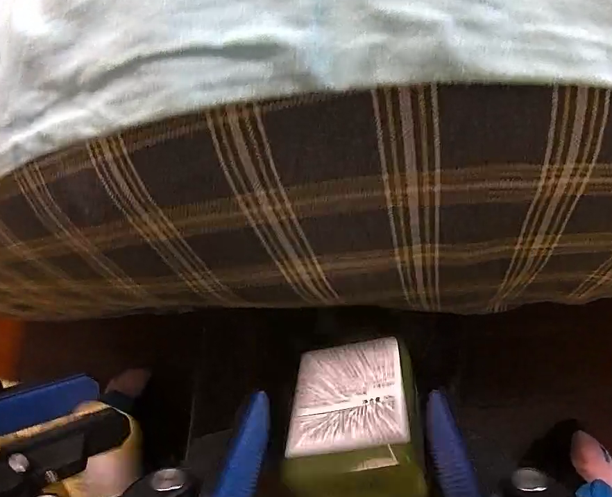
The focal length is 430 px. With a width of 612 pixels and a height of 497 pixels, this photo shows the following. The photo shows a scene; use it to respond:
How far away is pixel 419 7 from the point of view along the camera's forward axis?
0.246ft

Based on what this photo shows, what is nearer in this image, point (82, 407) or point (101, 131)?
point (101, 131)

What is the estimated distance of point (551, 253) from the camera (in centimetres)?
13.0

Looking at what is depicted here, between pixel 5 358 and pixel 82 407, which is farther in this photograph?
pixel 5 358

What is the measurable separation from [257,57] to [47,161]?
7.6 cm

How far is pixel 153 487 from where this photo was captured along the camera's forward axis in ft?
0.237

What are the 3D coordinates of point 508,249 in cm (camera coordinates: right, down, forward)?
(6.6, -0.1, 13.0)

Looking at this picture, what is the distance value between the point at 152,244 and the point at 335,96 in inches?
3.42

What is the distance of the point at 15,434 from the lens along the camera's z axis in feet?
0.446

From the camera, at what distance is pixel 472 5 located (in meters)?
0.072

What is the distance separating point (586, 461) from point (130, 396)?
536 millimetres

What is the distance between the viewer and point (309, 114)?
0.093 m

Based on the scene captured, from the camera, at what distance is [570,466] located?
0.324 meters

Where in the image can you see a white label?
(354,436)

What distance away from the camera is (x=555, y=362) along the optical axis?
41.6 cm

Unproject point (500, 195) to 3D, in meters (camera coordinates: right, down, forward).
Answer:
(0.051, -0.015, 0.106)

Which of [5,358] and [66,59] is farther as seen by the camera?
[5,358]

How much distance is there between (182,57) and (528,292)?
0.165 metres
